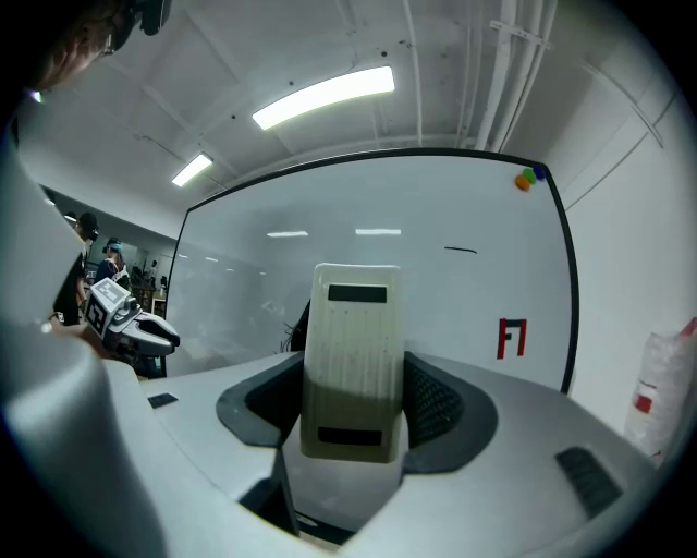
Q1. I'd like the distance from the camera to the eraser seen at (351, 361). Use centimeters.
A1. ~7.8 centimetres

Q2. camera to point (263, 267) distance pls
Use centimeters.
A2. ~32.0 centimetres

Q3. Is point (490, 267) at less than 49 centimetres from the camera? Write 1 for yes and 0 for no.
A3. 1

Q4. what is distance of point (291, 316) to the camera
Use centimeters.
A4. ~27.9 centimetres

Q5. which is deeper point (431, 359) or point (390, 252)
A5. point (390, 252)

Q6. camera to point (398, 154) distance pls
Use centimeters.
A6. ~27.7 centimetres

